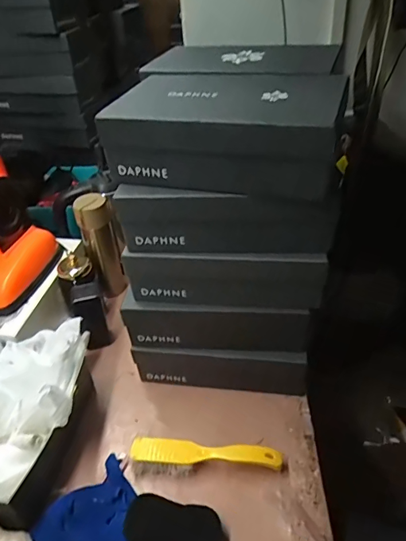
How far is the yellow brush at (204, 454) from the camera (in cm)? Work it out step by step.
Edges: (129, 449), (284, 461)
True size parallel to the image plane ≈ 23.4 cm
Size in pixels = sqrt((284 - 129)^2 + (461 - 449)^2) = 155 px
Focal length ≈ 430 px
Depth = focal length * true size / size in pixels = 430 * 23.4 / 155 = 64.9 cm
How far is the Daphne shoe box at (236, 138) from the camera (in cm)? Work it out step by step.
Edges: (95, 122), (341, 122)
True size parallel to the image plane ≈ 33.3 cm
Size in pixels = 341 - 95 = 246 px
Depth = focal length * true size / size in pixels = 430 * 33.3 / 246 = 58.2 cm
